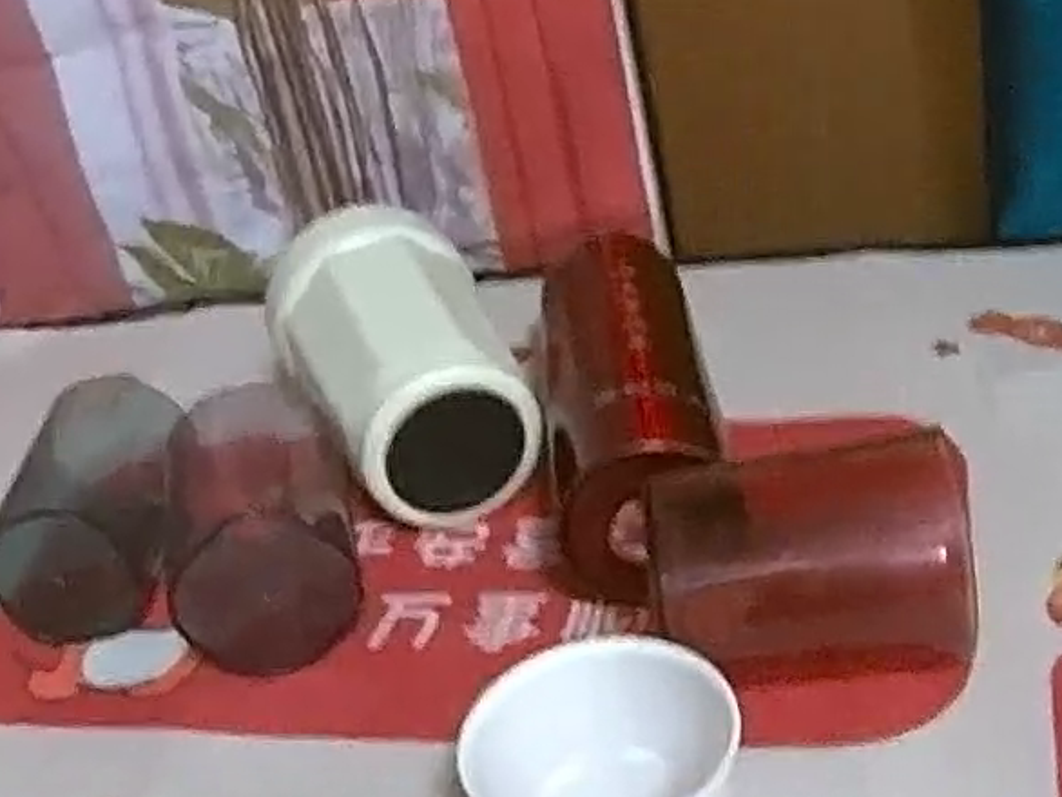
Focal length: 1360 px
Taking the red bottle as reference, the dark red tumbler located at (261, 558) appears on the left side in the photo.
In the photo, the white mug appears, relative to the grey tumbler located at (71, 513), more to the right.
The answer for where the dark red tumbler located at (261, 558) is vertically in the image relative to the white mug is down.
